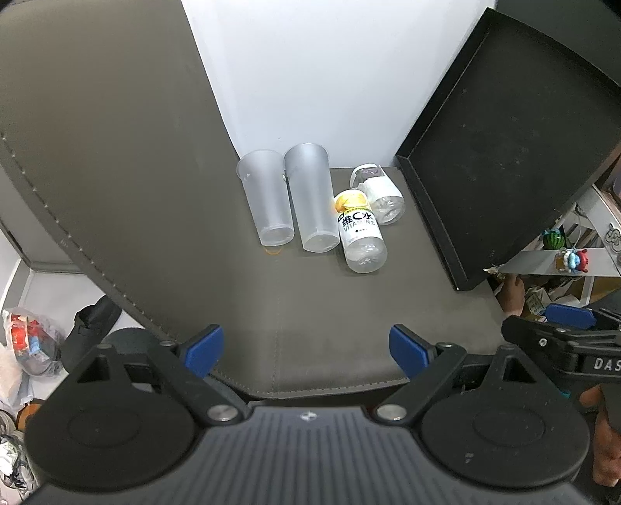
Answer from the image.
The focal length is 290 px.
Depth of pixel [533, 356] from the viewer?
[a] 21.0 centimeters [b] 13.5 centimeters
[b]
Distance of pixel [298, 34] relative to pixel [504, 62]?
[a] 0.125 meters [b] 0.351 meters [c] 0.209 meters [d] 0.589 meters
[b]
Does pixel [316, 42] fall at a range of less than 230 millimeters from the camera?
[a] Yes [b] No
[b]
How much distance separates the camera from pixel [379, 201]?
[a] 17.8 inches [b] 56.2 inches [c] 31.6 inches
[a]
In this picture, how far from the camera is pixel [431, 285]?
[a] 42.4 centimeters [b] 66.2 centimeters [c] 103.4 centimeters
[a]
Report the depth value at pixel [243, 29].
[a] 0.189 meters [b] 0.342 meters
[b]
